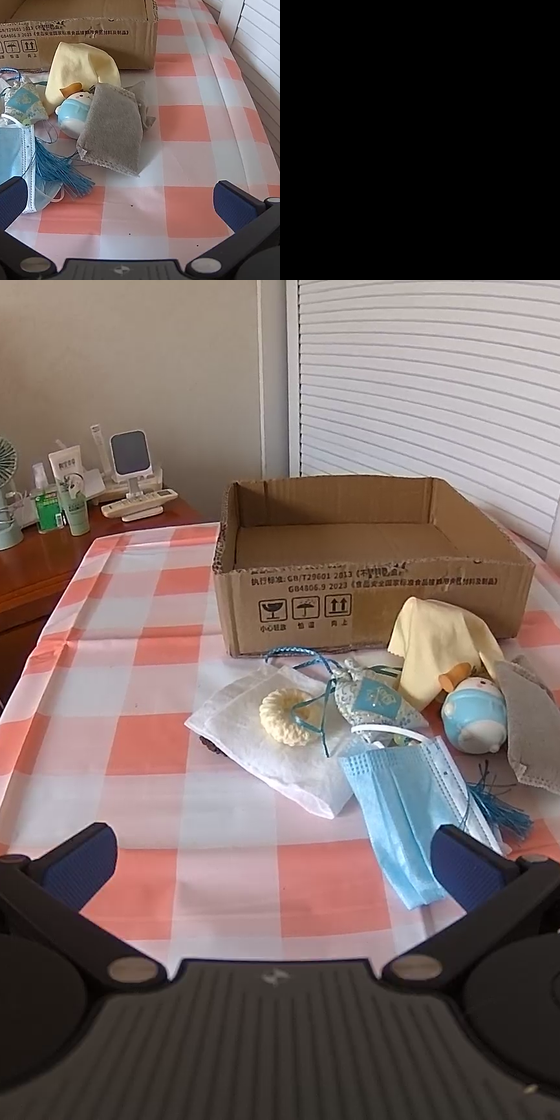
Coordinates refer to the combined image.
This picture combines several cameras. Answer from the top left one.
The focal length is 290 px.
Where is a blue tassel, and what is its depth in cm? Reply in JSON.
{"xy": [62, 174], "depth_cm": 26.6}
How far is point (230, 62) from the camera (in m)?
0.42
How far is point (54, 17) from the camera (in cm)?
47.8
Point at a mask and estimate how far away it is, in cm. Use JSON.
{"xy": [3, 155], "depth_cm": 24.9}
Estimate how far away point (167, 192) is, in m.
0.26
